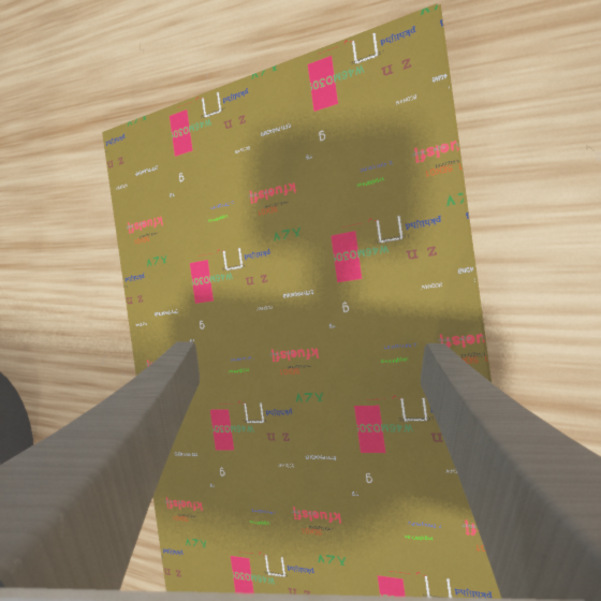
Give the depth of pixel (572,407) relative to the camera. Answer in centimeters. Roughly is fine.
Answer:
12
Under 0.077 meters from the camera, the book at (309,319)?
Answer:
no
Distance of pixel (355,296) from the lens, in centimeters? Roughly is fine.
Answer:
13
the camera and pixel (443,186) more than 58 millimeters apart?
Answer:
yes
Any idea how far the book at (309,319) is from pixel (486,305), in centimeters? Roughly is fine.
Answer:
6
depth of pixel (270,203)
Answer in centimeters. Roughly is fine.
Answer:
14
